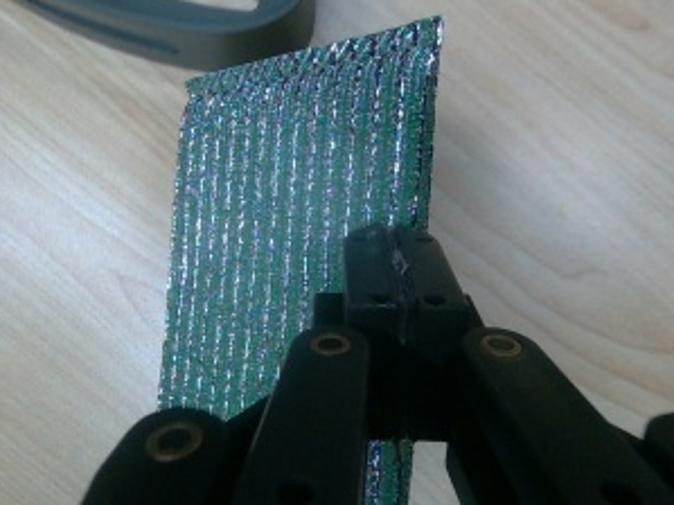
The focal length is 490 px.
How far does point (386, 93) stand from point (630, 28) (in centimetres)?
15.4

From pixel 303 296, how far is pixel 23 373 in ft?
0.44

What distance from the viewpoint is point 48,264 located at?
195 millimetres

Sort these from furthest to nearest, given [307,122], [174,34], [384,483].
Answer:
[174,34] > [307,122] > [384,483]

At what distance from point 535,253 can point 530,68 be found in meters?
0.08

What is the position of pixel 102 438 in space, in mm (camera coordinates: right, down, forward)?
(-94, 75, 197)

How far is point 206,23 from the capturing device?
189mm

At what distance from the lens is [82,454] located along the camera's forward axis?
0.646 feet

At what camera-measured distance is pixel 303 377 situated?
6.7cm

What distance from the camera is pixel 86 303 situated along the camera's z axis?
19.6 cm

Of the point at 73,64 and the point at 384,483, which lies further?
the point at 73,64

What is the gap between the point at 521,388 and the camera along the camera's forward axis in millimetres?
63

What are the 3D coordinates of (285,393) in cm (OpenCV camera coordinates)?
(-0.7, 1.8, 6.4)

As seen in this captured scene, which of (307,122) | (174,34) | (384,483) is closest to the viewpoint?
(384,483)

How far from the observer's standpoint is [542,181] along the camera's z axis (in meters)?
0.21

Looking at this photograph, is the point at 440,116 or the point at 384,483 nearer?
the point at 384,483

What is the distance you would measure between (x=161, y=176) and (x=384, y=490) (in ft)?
0.50

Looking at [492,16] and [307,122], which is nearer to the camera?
[307,122]

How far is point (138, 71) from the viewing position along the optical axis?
0.20 m

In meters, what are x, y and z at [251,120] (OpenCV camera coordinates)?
(-0.027, -0.042, 0.157)

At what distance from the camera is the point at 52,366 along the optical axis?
19.6 cm

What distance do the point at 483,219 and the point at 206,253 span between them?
114 mm

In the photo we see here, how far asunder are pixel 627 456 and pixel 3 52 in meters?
0.24
